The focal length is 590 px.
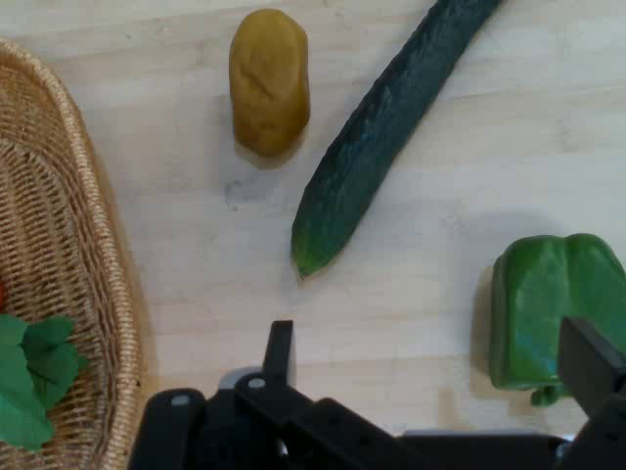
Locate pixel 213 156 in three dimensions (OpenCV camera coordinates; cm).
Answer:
(-6.9, -5.4, 41.0)

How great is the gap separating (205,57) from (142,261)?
0.159m

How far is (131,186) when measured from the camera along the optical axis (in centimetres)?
41.2

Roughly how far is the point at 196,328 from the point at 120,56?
21.9cm

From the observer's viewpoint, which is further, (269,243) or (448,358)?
(269,243)

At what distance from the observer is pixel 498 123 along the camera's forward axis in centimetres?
38.9

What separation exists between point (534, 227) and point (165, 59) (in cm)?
28.6

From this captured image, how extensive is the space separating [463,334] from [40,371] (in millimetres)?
246

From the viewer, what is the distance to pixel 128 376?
315mm

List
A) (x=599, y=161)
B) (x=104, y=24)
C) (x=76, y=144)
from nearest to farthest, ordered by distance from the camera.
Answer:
1. (x=76, y=144)
2. (x=599, y=161)
3. (x=104, y=24)

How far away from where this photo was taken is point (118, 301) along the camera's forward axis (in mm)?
318

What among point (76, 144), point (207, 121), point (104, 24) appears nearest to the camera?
point (76, 144)

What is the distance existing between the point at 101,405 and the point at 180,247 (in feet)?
0.357

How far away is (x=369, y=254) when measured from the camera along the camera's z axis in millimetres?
375

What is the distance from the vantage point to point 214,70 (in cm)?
43.3

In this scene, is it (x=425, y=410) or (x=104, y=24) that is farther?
(x=104, y=24)

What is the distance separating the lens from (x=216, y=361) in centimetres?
36.9

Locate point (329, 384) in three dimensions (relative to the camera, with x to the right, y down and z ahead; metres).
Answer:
(0.009, 0.090, 0.356)

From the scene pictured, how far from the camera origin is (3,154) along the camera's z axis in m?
0.428

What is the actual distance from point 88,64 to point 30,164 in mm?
90

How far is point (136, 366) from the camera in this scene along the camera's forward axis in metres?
0.318

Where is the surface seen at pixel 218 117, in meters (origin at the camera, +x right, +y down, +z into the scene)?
(-0.067, -0.083, 0.419)

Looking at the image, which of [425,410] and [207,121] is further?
[207,121]
